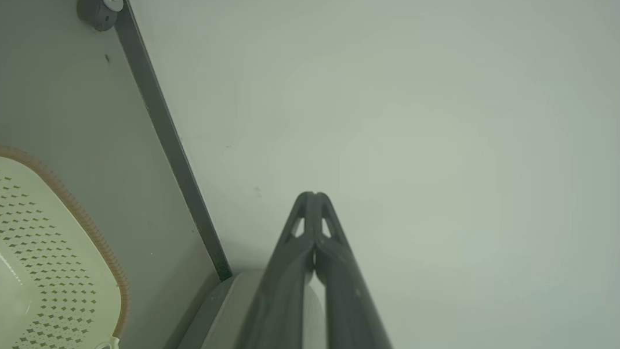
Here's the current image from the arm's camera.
Please tell me the depth of pixel (46, 296) as seen from the camera. -> 0.389 m
What's the depth to pixel (229, 129)? -> 0.649 m
Using depth, how far is pixel (551, 179) from pixel (46, 296)? -> 0.940 m
How far away does pixel (529, 272) sit from the point where this was shot? -> 0.687 m
